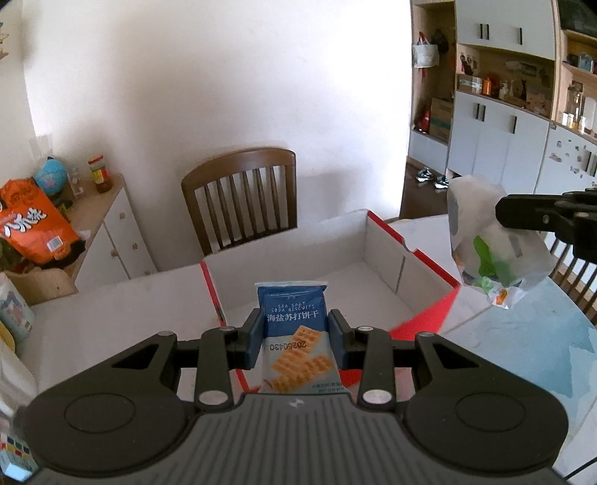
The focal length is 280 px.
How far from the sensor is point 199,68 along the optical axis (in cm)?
80.3

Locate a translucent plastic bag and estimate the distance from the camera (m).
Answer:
(492, 238), 0.124 m

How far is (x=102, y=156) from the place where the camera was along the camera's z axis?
804 mm

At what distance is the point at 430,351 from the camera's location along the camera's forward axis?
0.258 feet

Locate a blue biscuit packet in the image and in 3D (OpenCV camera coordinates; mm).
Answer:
(294,331), at (-1, 45, 146)

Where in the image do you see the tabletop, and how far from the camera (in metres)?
(111, 320), 0.418 metres

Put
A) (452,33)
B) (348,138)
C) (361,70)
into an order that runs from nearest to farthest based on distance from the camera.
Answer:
1. (361,70)
2. (348,138)
3. (452,33)

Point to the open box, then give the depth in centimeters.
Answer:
(384, 243), 43.3 centimeters

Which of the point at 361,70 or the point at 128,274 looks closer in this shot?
the point at 128,274

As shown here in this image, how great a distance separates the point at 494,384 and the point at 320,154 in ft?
3.896

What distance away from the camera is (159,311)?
438 mm

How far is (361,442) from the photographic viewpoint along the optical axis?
0.044 metres

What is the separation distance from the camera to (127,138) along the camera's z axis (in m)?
0.855

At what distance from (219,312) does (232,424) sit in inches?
10.55

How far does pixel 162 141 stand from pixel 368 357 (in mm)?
1077

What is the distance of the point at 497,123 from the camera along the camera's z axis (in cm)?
164.3

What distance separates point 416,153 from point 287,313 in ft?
10.374

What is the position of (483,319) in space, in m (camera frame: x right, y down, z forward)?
(0.314, 0.119, 0.378)

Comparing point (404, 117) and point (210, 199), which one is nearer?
point (210, 199)

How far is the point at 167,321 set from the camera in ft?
1.373

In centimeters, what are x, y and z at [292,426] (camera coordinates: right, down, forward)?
(-0.1, 3.7, 4.9)
